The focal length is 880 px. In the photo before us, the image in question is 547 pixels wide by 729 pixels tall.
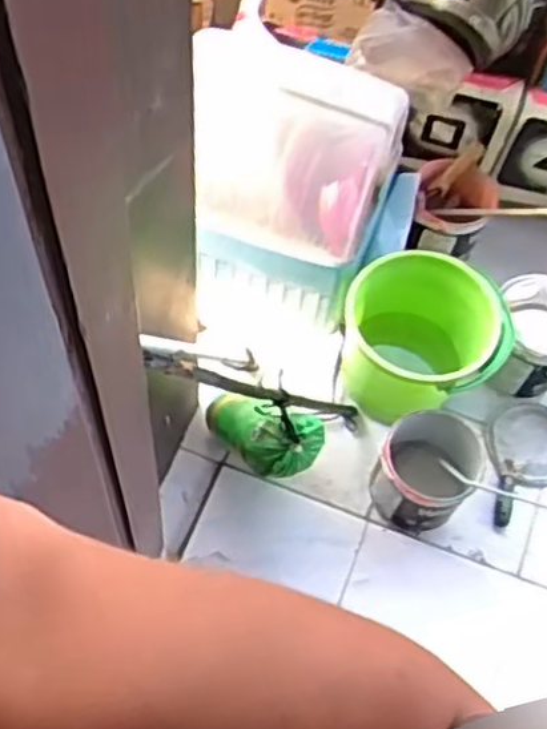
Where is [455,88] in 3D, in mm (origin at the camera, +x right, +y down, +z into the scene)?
(343, -522, 1722)

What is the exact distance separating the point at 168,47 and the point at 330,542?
0.930 m

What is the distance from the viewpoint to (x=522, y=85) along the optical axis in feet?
5.846

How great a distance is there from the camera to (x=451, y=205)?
76.74 inches

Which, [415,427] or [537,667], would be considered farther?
[537,667]

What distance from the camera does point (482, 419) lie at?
176.6 cm

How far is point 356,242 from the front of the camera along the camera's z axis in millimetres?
1641

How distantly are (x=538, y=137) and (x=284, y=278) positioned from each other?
644mm

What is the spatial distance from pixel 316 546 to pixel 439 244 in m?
0.708

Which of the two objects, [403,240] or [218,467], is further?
[403,240]

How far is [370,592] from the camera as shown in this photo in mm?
1594

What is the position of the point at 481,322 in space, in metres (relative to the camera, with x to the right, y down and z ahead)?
(0.390, -0.077, 1.699)

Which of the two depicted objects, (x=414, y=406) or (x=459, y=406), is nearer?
(x=414, y=406)

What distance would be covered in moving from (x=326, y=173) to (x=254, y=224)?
175 mm

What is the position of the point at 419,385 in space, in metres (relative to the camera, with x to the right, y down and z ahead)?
(0.257, 0.039, 1.580)

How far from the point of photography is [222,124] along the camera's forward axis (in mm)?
1540

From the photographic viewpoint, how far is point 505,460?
1.782 m

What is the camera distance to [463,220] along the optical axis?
193.6cm

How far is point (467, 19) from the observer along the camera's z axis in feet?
5.427

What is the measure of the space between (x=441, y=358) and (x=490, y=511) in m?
0.336

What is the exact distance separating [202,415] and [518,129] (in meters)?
0.855
